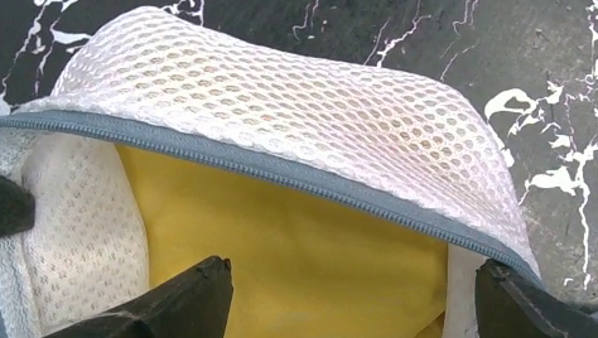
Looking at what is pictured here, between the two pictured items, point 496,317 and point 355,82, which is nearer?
point 496,317

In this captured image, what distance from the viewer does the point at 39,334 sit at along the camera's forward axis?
0.558 ft

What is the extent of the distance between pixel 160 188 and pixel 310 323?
0.064m

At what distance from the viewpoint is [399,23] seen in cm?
24.3

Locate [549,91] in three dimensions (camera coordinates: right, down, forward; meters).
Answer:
(0.109, -0.034, 0.227)

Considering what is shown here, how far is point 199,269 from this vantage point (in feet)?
0.442

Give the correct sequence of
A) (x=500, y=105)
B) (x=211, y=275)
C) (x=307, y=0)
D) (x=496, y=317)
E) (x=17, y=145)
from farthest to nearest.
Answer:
(x=307, y=0) → (x=500, y=105) → (x=17, y=145) → (x=211, y=275) → (x=496, y=317)

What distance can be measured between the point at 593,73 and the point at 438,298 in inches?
5.45

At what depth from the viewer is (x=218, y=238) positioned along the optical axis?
0.580 feet

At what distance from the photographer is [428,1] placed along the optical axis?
0.242m

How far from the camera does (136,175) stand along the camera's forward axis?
18.1cm

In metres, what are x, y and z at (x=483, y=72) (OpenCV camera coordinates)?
(0.081, -0.042, 0.233)

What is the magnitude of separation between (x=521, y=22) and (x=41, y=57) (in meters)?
0.216

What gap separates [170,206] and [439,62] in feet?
0.428

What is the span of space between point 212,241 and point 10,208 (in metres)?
0.056

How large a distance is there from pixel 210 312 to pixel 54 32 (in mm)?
188

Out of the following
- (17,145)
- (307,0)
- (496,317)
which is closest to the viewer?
(496,317)

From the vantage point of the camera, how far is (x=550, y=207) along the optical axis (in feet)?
0.721

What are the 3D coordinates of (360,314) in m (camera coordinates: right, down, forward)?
(0.019, 0.044, 0.163)

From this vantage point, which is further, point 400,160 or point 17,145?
point 17,145

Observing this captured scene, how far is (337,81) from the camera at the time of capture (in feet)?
0.470

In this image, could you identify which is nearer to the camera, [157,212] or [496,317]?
[496,317]

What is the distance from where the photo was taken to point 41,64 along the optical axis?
10.51 inches
